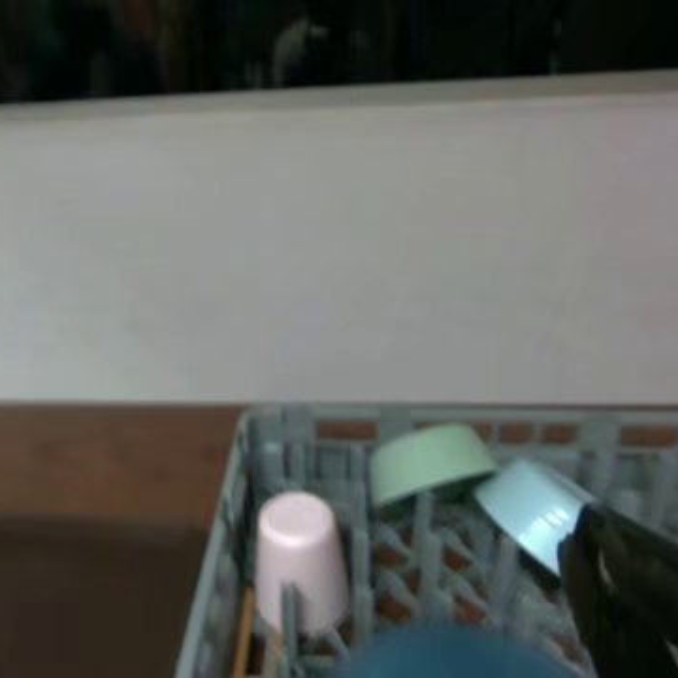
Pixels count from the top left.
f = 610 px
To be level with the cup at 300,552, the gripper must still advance 259 mm.
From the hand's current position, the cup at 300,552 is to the right.
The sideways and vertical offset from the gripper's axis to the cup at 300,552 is 31 mm to the right and 249 mm down.
